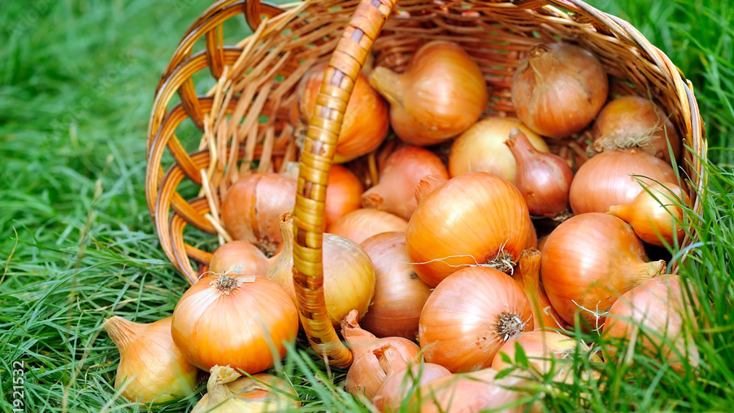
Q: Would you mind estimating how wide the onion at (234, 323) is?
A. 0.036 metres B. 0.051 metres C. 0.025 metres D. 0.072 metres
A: D.
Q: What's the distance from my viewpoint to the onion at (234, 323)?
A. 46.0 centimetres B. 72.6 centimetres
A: A.
